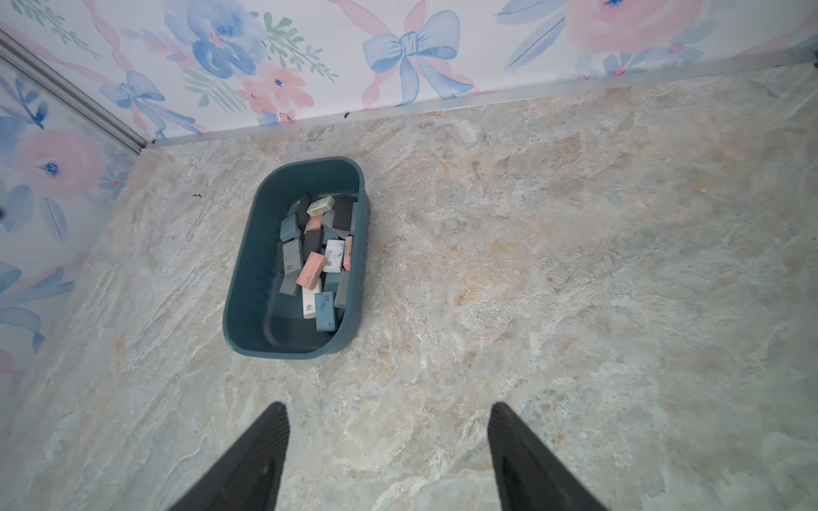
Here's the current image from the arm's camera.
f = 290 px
**Do I correct left or right to get aligned with the salmon eraser @ (311, 268)?**
left

**Robot, how far forward along the tool axis is the salmon eraser @ (311, 268) from your fingertips?**
about 26.1 centimetres

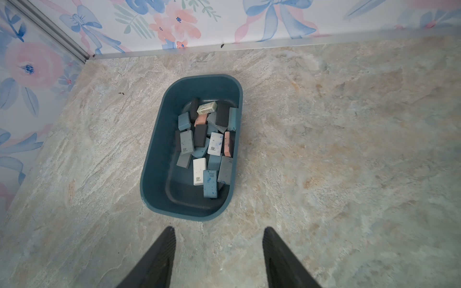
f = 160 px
**Do I correct left or right to get aligned with the storage box @ (154, 175)?**
left

**Robot, how far forward along the tool axis is the storage box @ (154, 175) from your fingertips?**
about 18.4 centimetres

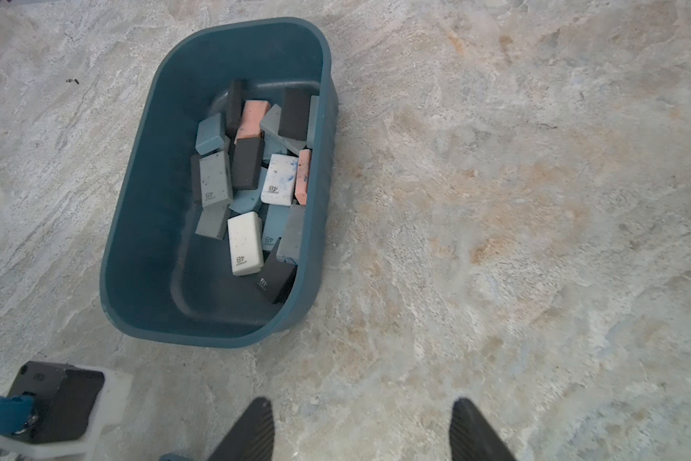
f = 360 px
**Do I correct left or right to get aligned with the storage box @ (138, 207)?**
left

**Robot, how far forward along the tool axis is the storage box @ (138, 207) from your fingertips?**
about 19.9 centimetres

